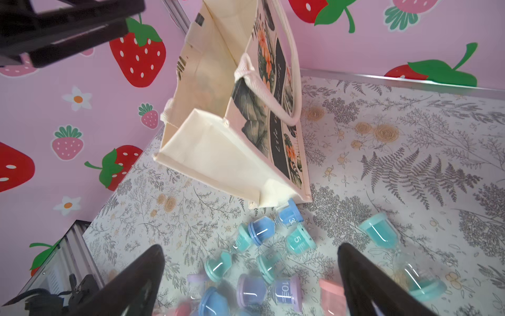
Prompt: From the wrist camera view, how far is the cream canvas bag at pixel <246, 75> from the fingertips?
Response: 14.7 cm

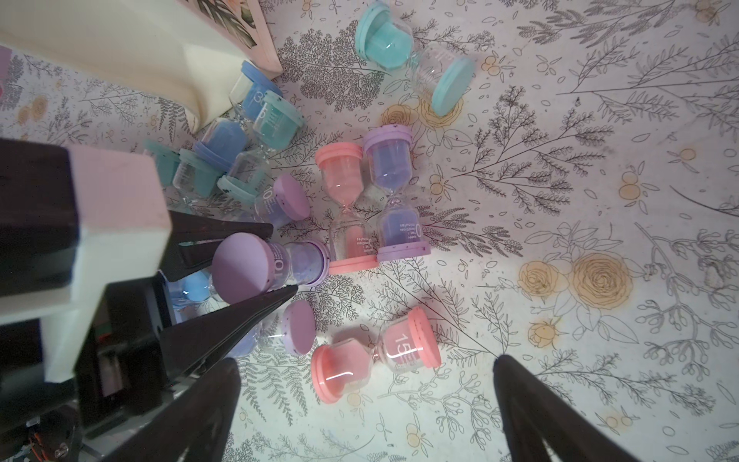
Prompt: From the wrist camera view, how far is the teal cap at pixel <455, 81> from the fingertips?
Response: 20.1 cm

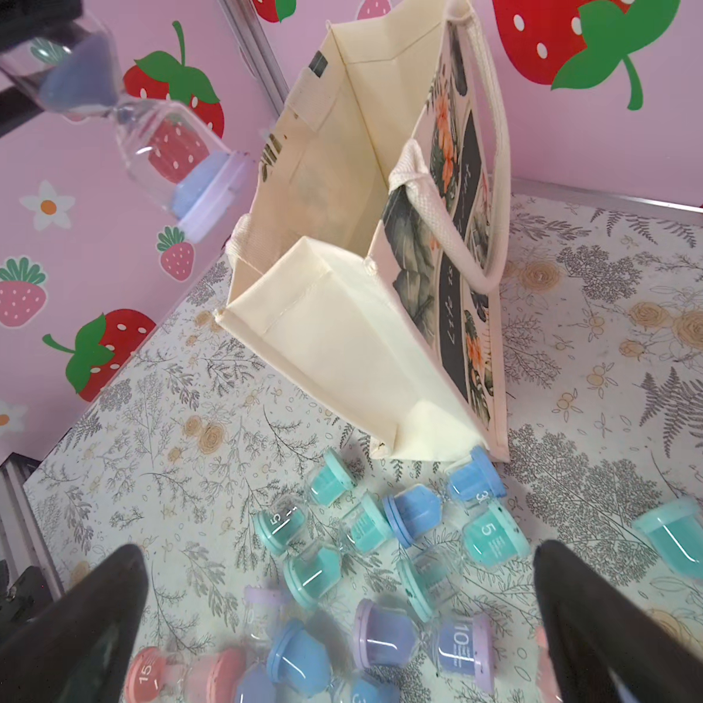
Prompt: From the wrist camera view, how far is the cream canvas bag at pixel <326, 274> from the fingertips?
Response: 15.8 cm

